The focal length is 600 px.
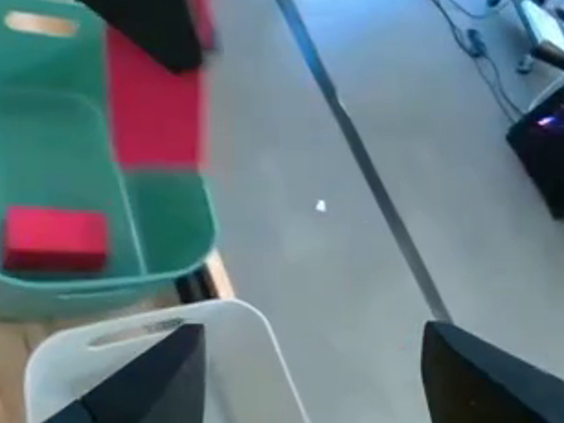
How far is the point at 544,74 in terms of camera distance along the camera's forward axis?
341.7cm

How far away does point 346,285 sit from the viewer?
5.705 ft

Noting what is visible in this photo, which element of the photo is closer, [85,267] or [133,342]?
[133,342]

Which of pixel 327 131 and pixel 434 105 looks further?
pixel 434 105

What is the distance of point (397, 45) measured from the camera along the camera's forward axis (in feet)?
8.810

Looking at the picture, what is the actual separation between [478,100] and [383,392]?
172.2 centimetres

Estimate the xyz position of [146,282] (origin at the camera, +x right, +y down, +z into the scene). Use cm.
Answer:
(-7.6, 4.0, 32.9)

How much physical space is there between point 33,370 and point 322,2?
2478mm

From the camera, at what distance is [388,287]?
1834 millimetres

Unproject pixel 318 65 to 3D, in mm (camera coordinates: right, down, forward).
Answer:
(137, -546, 2274)

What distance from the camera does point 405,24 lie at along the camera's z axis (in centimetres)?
283.7

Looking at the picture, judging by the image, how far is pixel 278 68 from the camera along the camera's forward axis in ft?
6.969

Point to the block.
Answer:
(157, 105)

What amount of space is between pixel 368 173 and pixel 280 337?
79.1 cm

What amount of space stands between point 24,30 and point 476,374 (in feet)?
1.301

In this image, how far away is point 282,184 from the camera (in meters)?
1.822

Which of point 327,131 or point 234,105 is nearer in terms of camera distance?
point 234,105

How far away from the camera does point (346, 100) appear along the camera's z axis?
2251 millimetres
